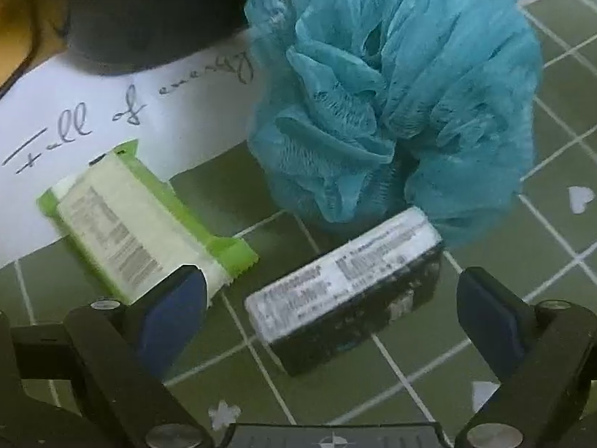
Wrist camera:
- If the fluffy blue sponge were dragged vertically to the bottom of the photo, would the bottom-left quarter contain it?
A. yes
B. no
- B
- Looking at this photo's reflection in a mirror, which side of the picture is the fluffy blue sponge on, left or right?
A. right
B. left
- B
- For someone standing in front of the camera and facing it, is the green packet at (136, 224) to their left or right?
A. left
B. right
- B
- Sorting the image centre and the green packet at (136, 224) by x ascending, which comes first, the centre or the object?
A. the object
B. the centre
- A
